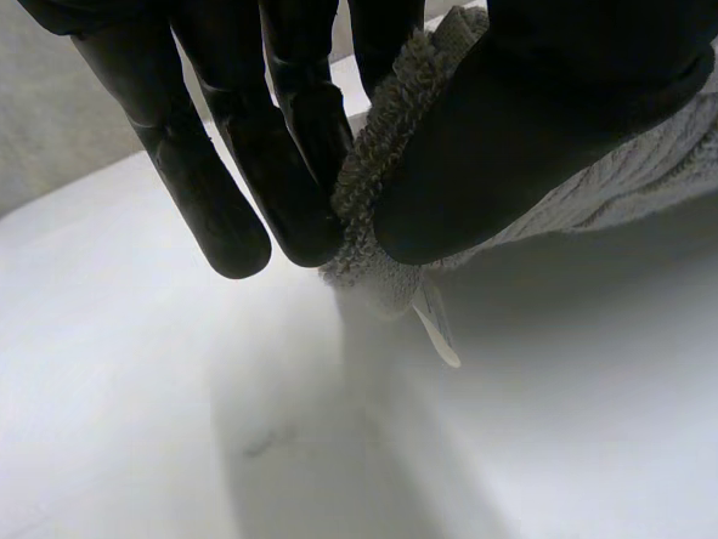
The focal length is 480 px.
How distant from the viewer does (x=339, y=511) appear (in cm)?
21.1

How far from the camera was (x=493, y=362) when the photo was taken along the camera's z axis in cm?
24.3

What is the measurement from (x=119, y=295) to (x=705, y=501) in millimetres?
399

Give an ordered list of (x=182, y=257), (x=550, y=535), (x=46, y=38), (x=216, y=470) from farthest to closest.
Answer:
(x=46, y=38)
(x=182, y=257)
(x=216, y=470)
(x=550, y=535)

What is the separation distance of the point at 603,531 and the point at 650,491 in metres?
0.03

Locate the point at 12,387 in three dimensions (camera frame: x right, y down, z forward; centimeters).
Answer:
(-24.6, 8.4, 34.0)

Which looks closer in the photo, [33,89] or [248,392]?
[248,392]

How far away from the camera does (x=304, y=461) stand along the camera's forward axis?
23.3 cm

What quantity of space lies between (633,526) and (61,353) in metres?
0.37

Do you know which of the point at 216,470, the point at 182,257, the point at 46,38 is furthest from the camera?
the point at 46,38

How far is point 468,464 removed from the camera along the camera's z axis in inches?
8.28

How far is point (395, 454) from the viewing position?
0.731ft

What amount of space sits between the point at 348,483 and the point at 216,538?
6.5 cm

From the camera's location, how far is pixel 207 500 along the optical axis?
0.761 feet

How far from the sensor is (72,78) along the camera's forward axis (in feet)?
1.98

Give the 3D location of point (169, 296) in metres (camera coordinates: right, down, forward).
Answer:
(-0.145, 0.021, 0.366)

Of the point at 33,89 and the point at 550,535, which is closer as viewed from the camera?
the point at 550,535

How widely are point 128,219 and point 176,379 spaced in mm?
280

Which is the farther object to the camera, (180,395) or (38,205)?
(38,205)

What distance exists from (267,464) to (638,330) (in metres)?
0.20

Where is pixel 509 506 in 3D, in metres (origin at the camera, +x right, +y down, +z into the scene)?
(0.062, 0.098, 0.194)

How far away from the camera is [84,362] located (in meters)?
0.34

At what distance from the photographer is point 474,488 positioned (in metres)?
0.20
